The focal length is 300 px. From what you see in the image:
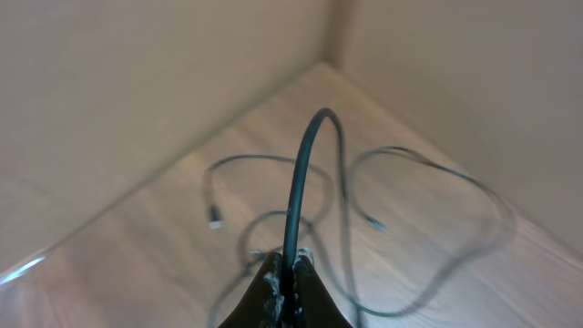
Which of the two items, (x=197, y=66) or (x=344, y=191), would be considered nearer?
(x=197, y=66)

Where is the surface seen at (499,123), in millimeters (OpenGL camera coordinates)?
(345, 69, -489)

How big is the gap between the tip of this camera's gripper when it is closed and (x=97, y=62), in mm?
390

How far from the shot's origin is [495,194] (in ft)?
1.885

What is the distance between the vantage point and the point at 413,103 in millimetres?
600

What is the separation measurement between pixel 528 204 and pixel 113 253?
748mm

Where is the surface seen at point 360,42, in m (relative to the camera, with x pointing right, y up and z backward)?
(0.139, 0.252, -0.608)

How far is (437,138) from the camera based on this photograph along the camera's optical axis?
606 millimetres

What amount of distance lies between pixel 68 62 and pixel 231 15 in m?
0.230

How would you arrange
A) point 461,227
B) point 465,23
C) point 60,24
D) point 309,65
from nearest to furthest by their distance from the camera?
point 60,24 → point 465,23 → point 461,227 → point 309,65

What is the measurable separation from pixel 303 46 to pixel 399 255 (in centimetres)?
46.4

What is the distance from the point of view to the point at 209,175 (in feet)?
1.904

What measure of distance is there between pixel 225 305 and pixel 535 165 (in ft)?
1.829

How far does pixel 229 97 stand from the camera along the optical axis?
0.584 m

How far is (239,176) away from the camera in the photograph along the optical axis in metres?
0.582

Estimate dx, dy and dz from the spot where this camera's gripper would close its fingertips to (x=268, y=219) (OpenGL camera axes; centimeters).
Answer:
(-4.3, -6.6, -44.8)

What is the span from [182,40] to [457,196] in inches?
21.87

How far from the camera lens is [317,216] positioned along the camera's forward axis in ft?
1.797

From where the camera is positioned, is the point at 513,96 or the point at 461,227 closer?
the point at 513,96

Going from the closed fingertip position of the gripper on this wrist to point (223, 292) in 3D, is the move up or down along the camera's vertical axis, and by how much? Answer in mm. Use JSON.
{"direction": "down", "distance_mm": 175}

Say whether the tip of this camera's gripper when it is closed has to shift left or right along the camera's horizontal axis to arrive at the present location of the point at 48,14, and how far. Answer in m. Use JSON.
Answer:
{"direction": "left", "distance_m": 0.244}

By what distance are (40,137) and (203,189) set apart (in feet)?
0.848

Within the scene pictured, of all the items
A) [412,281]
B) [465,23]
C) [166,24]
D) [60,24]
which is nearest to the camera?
[60,24]

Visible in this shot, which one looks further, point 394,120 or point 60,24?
point 394,120

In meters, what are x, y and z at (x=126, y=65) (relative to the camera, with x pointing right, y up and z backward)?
(-0.220, 0.131, -0.388)

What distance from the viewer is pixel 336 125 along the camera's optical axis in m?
0.630

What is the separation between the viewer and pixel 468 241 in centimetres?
53.2
